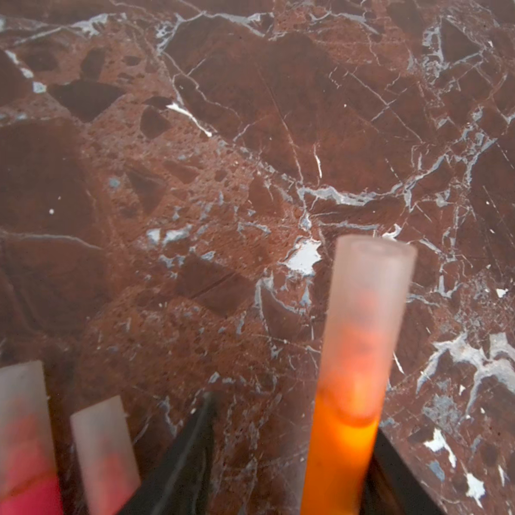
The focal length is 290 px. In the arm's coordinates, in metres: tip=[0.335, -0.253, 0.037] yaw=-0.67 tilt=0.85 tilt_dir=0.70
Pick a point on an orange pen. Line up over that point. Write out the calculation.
Orange pen: pixel (338, 459)
Spot straight below the gripper: (278, 423)
Offset right in the picture ≈ 0.006 m
Offset up in the picture ≈ -0.003 m
Picture right, in the arm's axes = (cos(yaw), sin(yaw)) = (cos(-0.67), sin(-0.67)) = (0.784, -0.621)
Picture up, in the arm's axes = (-sin(yaw), cos(yaw)) = (0.621, 0.784)
Move = offset right × picture right + offset up × picture up = 0.006 × (0.784, -0.621) + (-0.003) × (0.621, 0.784) = (0.003, -0.006) m
Goal = tip + move = (0.335, -0.253) + (0.003, -0.006) = (0.338, -0.259) m
Distance to move = √(0.003² + (-0.006)²) = 0.007 m
Lined up already (within 0.02 m)? 0.007 < 0.02, so yes
